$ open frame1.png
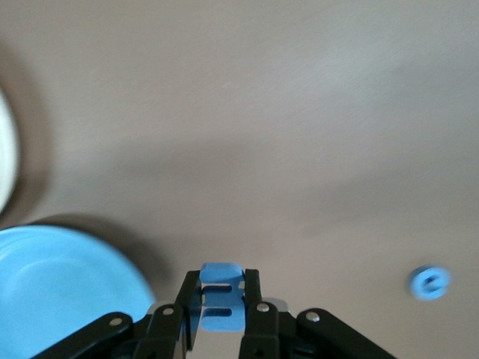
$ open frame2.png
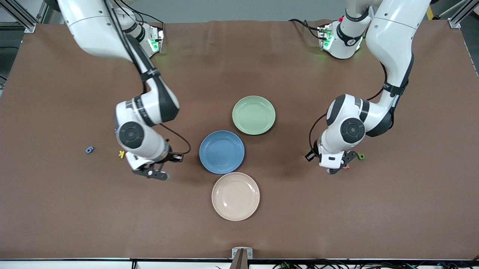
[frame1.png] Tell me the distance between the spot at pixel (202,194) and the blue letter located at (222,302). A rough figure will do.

roughly 13 cm

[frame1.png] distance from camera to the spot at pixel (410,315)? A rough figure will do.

roughly 29 cm

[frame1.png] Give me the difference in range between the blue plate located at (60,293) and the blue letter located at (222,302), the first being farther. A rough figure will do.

roughly 13 cm

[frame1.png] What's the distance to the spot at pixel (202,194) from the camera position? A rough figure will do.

roughly 26 cm

